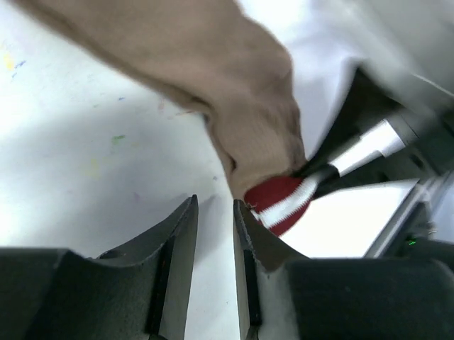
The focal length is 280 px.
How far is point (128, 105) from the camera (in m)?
0.141
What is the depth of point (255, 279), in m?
0.043
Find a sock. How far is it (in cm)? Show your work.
Position in the image: (274, 202)
Endpoints: (266, 181), (297, 221)
Size in the image = √((297 - 266)² + (221 - 181)²) = 51 px
Actual size ≈ 3.4 cm
Distance from the camera = focal length · actual size / size in the image = 280 · 3.4 / 51 = 18.7 cm
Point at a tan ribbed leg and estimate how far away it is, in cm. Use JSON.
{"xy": [196, 51], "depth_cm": 16.2}
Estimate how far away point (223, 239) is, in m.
0.183
